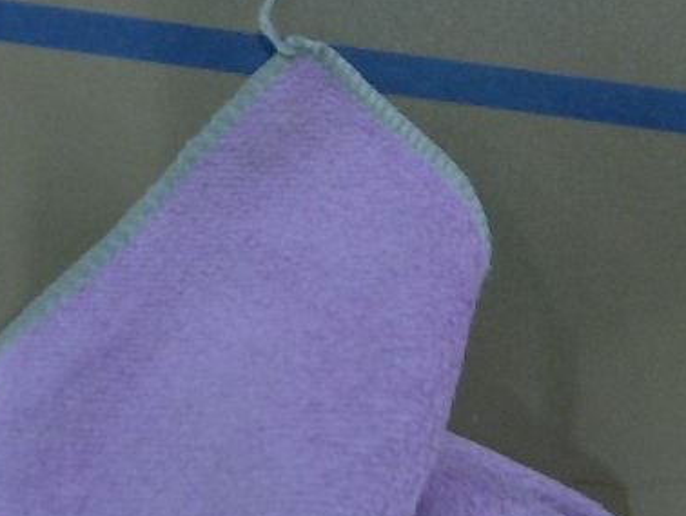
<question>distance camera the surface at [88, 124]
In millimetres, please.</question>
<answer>roughly 207 mm</answer>
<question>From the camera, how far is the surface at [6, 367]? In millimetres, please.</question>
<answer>roughly 195 mm</answer>
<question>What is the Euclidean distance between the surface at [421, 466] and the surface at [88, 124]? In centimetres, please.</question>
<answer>roughly 11.6 cm</answer>
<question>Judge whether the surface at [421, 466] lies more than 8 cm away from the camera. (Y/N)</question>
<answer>Y</answer>
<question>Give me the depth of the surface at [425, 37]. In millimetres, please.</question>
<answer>roughly 206 mm</answer>
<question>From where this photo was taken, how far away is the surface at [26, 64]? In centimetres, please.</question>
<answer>roughly 20.6 cm</answer>
